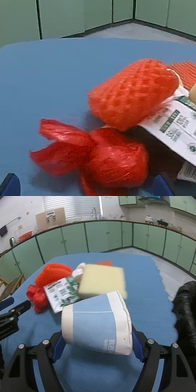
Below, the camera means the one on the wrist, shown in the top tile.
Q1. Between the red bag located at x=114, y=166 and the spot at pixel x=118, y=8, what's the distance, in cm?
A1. My estimate is 241.8 cm.

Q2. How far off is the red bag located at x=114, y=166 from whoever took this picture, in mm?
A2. Maybe 152 mm.

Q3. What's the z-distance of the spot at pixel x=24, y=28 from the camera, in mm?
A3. 1580 mm.

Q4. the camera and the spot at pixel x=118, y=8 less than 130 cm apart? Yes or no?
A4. no

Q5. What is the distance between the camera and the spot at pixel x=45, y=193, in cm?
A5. Roughly 16.3 cm from the viewpoint.

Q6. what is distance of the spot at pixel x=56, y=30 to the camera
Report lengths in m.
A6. I'd estimate 1.812 m.

